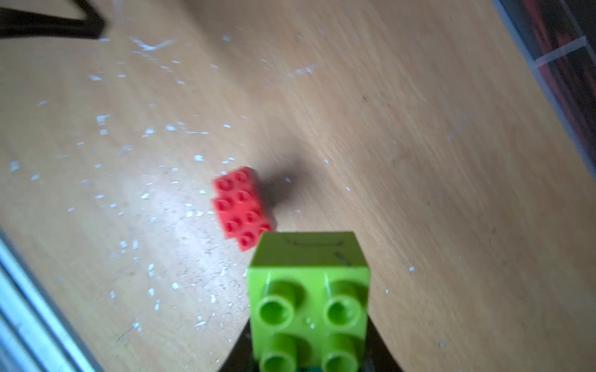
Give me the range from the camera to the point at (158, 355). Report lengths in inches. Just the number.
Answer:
10.4
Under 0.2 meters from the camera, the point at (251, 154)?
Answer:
No
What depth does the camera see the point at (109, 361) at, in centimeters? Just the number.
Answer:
25.9
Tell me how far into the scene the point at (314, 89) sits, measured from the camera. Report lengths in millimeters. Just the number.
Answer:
283
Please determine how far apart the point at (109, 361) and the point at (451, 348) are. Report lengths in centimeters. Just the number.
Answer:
45.2
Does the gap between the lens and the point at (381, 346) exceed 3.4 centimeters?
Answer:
Yes
